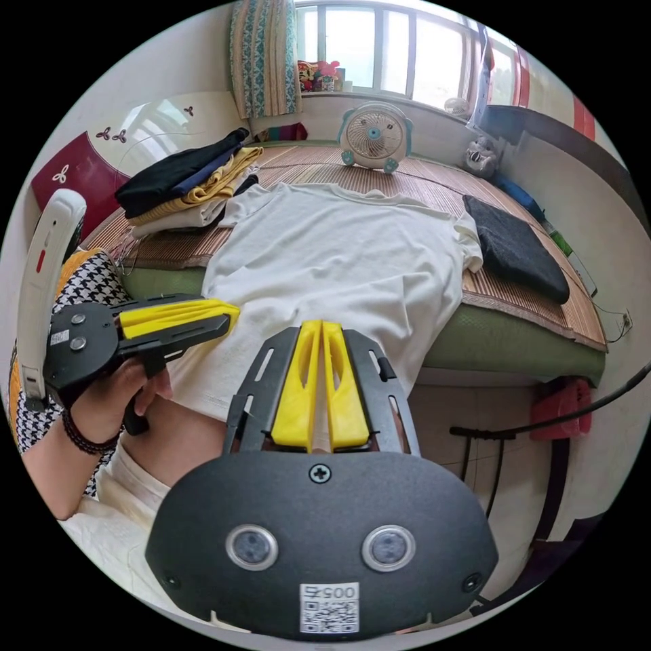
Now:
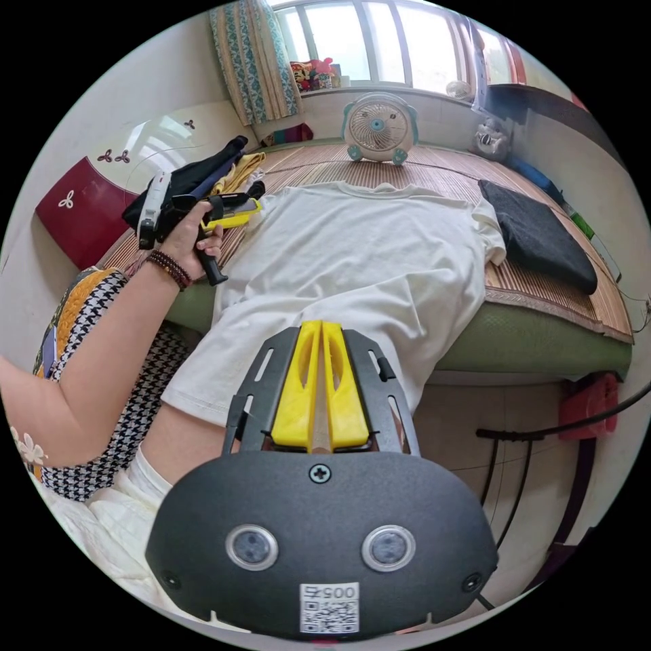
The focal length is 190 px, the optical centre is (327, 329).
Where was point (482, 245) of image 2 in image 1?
[461, 253]
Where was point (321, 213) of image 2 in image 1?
[313, 212]
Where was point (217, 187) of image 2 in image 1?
[215, 176]
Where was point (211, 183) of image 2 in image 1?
[210, 171]
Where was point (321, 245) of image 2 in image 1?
[312, 241]
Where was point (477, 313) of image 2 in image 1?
[454, 314]
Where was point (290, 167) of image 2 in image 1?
[283, 165]
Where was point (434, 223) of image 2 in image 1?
[418, 231]
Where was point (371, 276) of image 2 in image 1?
[359, 274]
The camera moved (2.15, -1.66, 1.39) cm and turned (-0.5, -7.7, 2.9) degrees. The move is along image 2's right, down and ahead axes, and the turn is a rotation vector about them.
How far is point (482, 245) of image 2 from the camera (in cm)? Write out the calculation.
In image 1: (461, 253)
Lens distortion: too large to triangulate
Depth ≈ 26.8 cm
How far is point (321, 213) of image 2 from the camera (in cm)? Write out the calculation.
In image 1: (313, 212)
Lens distortion: too large to triangulate
Depth ≈ 40.6 cm
